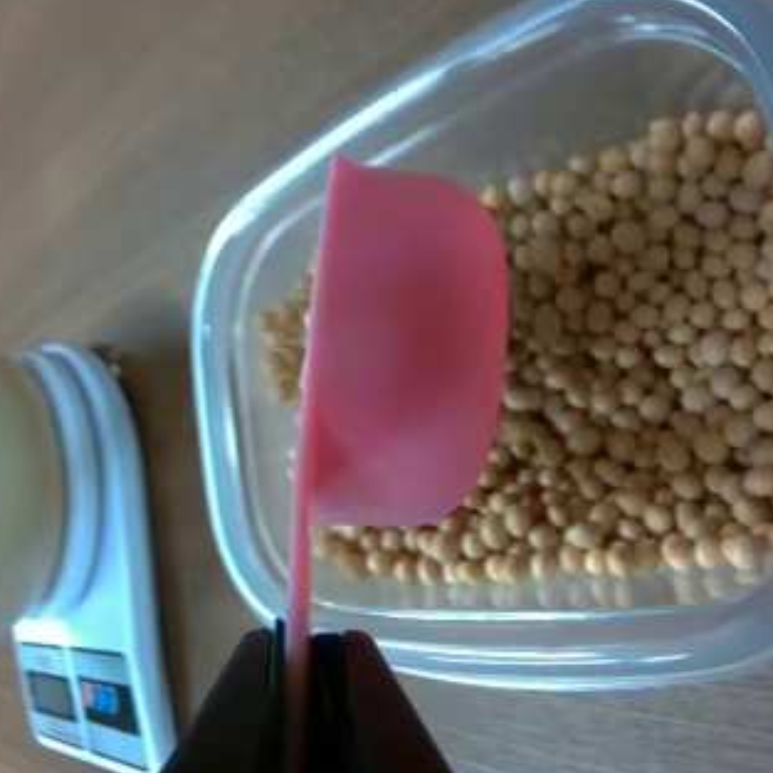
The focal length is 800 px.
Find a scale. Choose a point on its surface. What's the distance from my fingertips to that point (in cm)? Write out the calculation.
Where the fingertips would meet: pixel (308, 670), depth: about 9.5 cm
Scale: pixel (90, 660), depth: about 39.8 cm
Ahead = object depth - fingertip depth = 39.8 - 9.5 = 30.3 cm
Right of the fingertips: about -10.9 cm
Down from the fingertips: about 10.7 cm
Straight-line distance = sqrt(ahead^2 + right^2 + down^2) = sqrt(30.3^2 + (-10.9)^2 + 10.7^2) = 33.9 cm
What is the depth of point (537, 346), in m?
0.19
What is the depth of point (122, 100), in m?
0.42
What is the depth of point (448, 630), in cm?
16.6
